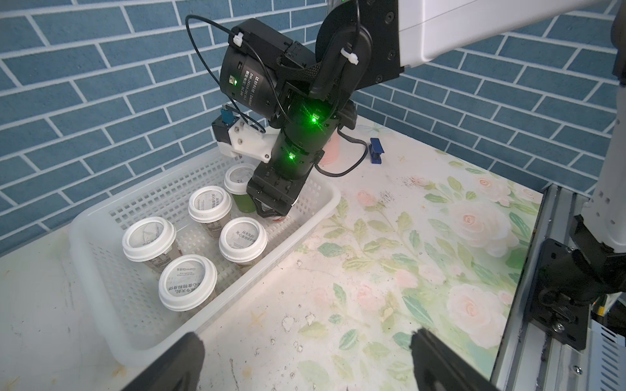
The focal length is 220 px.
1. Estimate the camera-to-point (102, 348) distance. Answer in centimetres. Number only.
31
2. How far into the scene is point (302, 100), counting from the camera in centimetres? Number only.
22
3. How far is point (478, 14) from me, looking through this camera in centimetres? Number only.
15
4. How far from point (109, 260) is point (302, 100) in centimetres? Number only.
35
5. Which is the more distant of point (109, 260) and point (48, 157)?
point (48, 157)
